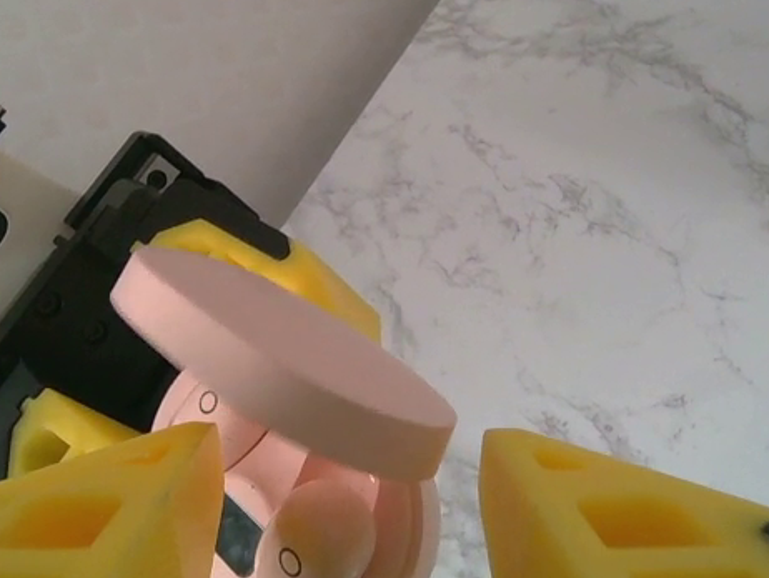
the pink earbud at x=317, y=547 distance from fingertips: 1.8 cm
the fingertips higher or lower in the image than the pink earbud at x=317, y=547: higher
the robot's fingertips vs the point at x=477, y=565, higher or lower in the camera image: higher
